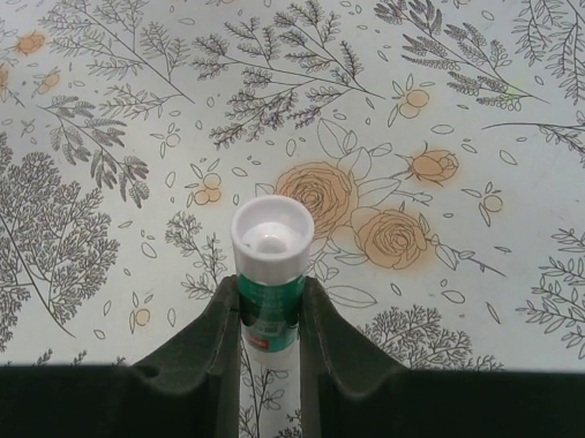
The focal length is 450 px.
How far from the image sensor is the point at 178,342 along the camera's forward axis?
0.088 m

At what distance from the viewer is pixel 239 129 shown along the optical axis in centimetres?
23.3

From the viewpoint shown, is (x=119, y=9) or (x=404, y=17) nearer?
(x=404, y=17)

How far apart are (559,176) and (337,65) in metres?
0.118

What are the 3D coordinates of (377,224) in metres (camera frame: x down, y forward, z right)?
(0.002, 0.197, 0.037)

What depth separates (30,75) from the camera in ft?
0.937

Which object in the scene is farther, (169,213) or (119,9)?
(119,9)

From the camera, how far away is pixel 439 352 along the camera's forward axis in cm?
17.0

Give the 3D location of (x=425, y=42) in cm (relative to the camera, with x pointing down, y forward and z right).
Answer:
(-9.0, 23.5, 6.8)

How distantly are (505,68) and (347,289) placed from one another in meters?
0.131

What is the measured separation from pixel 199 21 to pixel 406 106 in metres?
0.141

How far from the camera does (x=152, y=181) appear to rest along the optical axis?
9.06 inches

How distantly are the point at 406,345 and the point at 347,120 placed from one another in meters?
0.110

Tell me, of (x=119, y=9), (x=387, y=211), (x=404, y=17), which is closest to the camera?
(x=387, y=211)

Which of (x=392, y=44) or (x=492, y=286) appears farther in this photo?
(x=392, y=44)

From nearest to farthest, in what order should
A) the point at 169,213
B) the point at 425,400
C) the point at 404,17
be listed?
the point at 425,400, the point at 169,213, the point at 404,17

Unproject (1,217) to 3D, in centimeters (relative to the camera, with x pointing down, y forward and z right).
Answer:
(-0.1, 24.0, -15.8)

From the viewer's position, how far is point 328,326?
102 mm

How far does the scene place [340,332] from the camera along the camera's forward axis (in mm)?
98

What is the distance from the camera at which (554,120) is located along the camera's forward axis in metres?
0.202

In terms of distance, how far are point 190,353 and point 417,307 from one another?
0.379 ft

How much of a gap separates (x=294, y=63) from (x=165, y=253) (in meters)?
0.121

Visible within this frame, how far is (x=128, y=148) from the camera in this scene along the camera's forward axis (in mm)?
243
